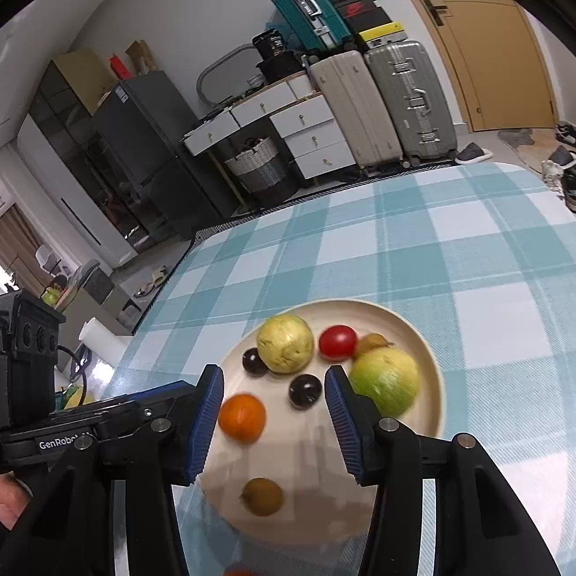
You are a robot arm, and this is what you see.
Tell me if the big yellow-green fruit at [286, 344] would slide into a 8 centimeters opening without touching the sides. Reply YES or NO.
YES
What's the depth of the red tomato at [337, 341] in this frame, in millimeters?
Roughly 204 millimeters from the viewpoint.
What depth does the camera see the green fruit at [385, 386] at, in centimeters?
That's 14 centimeters.
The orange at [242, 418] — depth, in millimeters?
The camera is 188 millimeters from the orange at [242, 418].
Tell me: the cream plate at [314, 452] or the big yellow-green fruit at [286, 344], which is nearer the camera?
The cream plate is closer.
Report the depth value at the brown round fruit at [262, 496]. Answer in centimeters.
Roughly 15 centimeters.
